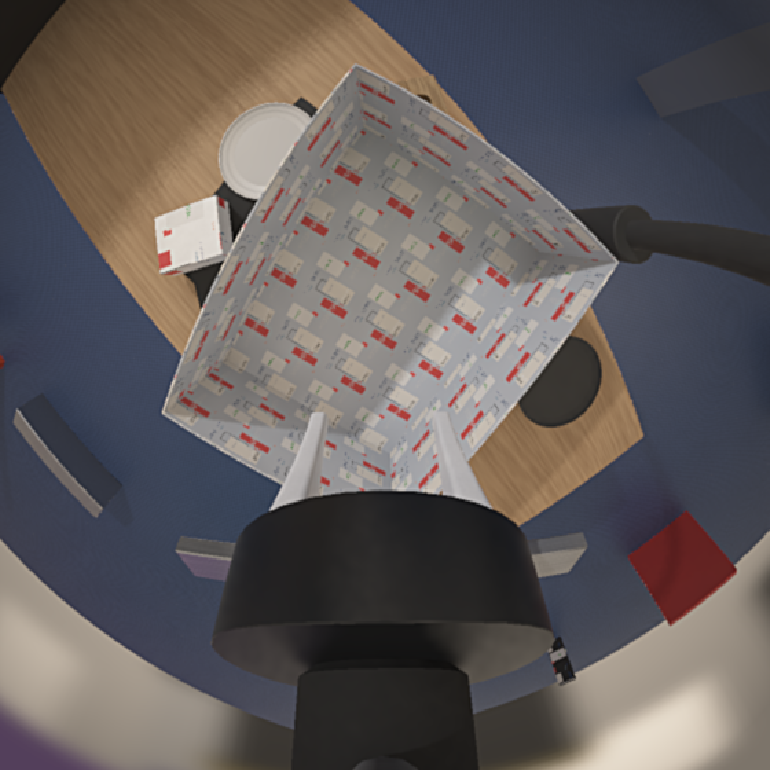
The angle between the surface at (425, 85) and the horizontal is 0°.
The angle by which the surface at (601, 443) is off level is 0°.
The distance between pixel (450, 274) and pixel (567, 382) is 24.9 cm.
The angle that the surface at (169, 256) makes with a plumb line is 80°.
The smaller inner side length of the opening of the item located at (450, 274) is 28.6 cm.
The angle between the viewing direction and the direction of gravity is 22°.
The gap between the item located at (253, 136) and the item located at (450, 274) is 1.9 cm.
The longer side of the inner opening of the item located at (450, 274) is 37.0 cm.
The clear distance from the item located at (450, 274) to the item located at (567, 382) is 7.3 cm.
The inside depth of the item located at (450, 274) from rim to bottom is 18.0 cm.
